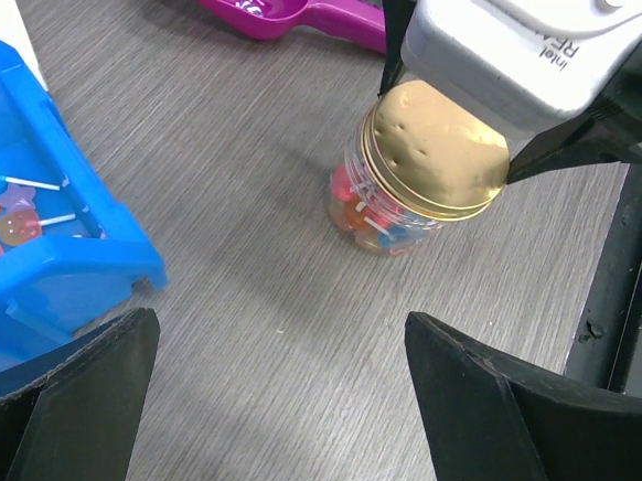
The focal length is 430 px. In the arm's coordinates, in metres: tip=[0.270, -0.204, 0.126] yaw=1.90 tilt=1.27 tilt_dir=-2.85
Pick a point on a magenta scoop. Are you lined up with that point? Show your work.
Magenta scoop: at (356, 21)
Going straight down, the gripper lands at: (255, 371)
Gap right in the image ≈ 0.065 m
Gap up in the image ≈ 0.253 m
Image right, in the arm's axes = (cos(yaw), sin(yaw)) = (cos(1.90), sin(1.90)) = (-0.323, 0.946)
Image up, in the arm's axes = (-sin(yaw), cos(yaw)) = (-0.946, -0.323)
Move = gap right × image right + gap up × image up = 0.065 × (-0.323, 0.946) + 0.253 × (-0.946, -0.323) = (-0.260, -0.020) m
Goal = tip + move = (0.270, -0.204) + (-0.260, -0.020) = (0.010, -0.224) m
Distance to move = √((-0.260)² + (-0.020)²) = 0.261 m
Lined up (within 0.02 m)? 0.261 ≥ 0.02, so no
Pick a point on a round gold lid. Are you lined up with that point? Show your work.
Round gold lid: at (435, 157)
Going straight down, the gripper lands at: (255, 371)
Gap right in the image ≈ 0.085 m
Gap up in the image ≈ 0.099 m
Image right, in the arm's axes = (cos(yaw), sin(yaw)) = (cos(1.90), sin(1.90)) = (-0.323, 0.946)
Image up, in the arm's axes = (-sin(yaw), cos(yaw)) = (-0.946, -0.323)
Move = gap right × image right + gap up × image up = 0.085 × (-0.323, 0.946) + 0.099 × (-0.946, -0.323) = (-0.121, 0.048) m
Goal = tip + move = (0.270, -0.204) + (-0.121, 0.048) = (0.149, -0.156) m
Distance to move = √((-0.121)² + 0.048²) = 0.130 m
Lined up (within 0.02 m)? 0.130 ≥ 0.02, so no
